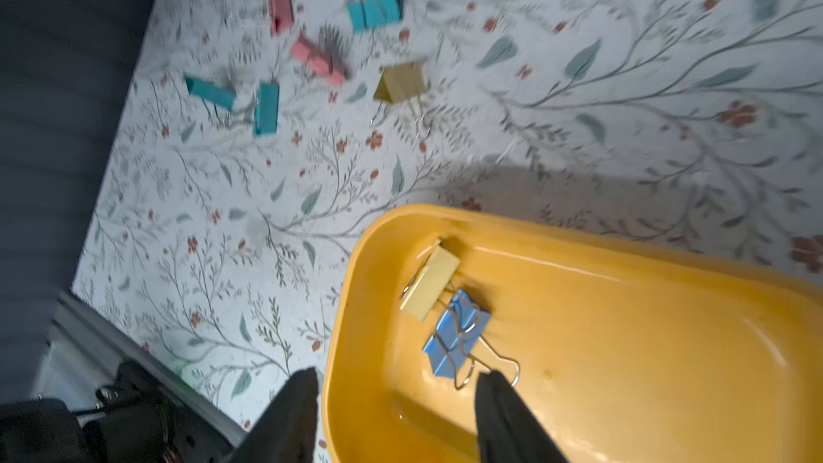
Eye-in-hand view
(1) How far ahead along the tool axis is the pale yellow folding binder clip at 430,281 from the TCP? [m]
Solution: ~0.133 metres
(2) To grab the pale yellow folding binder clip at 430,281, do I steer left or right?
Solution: right
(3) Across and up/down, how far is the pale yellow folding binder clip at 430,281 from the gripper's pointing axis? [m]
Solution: 0.019 metres to the right; 0.079 metres down
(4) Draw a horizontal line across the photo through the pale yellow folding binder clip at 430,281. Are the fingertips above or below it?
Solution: below
